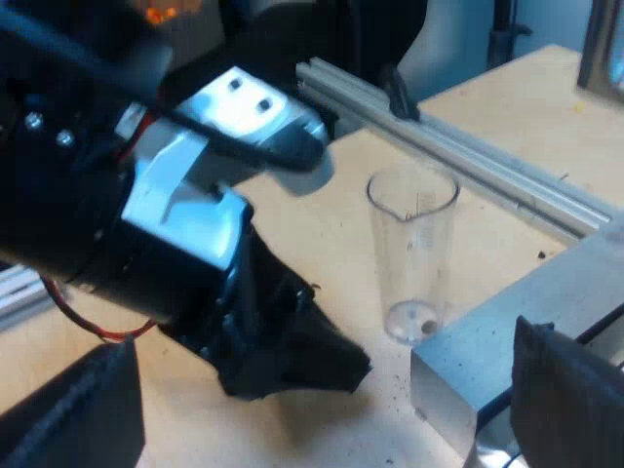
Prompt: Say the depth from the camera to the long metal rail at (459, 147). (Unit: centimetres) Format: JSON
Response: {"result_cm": 51.5}

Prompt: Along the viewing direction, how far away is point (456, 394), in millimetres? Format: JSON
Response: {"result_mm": 305}

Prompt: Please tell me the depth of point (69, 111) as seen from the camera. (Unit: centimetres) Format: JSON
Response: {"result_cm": 19.7}

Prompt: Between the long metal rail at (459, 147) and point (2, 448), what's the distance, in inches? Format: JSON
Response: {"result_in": 19.2}

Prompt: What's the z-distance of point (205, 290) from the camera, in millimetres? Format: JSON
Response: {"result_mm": 257}

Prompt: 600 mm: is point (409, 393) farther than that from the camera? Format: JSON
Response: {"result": false}

